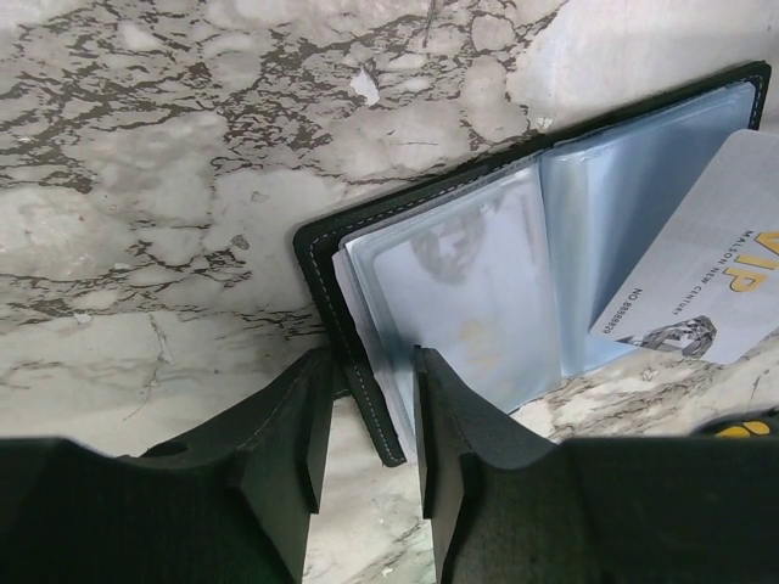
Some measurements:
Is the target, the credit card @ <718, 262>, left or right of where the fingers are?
Right

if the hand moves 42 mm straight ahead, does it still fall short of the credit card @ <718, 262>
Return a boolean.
False

